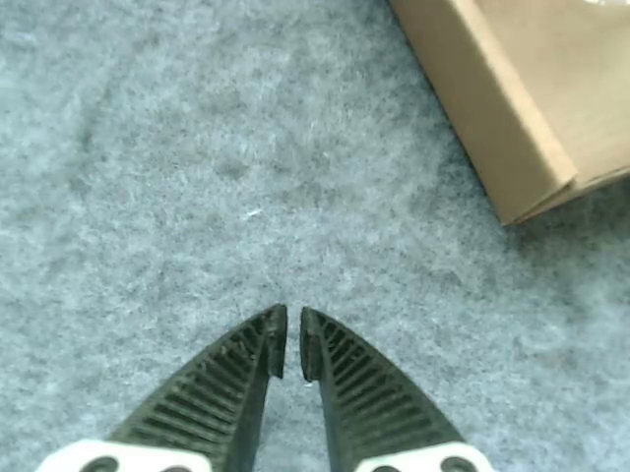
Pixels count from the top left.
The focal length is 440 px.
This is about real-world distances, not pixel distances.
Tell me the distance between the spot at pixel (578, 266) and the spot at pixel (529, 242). About 1.6 centimetres.
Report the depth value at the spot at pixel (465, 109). I'd say 13.1 centimetres.
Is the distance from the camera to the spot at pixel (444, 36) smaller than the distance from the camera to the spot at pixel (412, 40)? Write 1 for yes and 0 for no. 1
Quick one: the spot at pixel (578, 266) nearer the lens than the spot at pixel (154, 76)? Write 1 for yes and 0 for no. 1
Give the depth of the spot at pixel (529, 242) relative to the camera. The camera is 14.2 centimetres from the spot at pixel (529, 242).
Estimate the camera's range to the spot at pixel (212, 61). Somewhere near 16.1 centimetres.
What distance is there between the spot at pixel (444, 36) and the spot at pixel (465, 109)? 2.1 centimetres or so.
